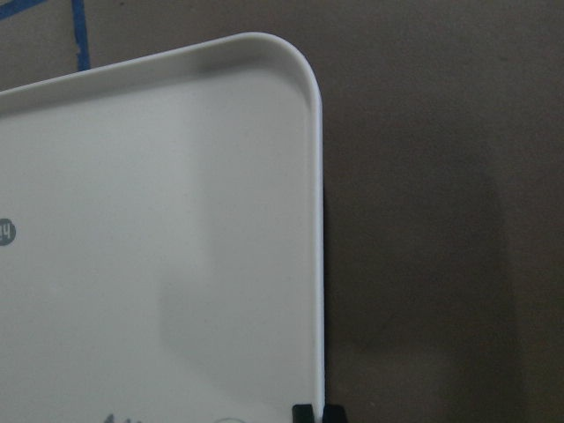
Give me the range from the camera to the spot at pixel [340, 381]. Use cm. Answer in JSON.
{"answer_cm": 20.3}

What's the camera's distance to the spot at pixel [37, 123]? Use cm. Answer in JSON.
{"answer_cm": 24.6}

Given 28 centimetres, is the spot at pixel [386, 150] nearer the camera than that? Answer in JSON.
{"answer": true}

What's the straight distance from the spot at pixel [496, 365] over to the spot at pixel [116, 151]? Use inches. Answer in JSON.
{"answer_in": 8.5}

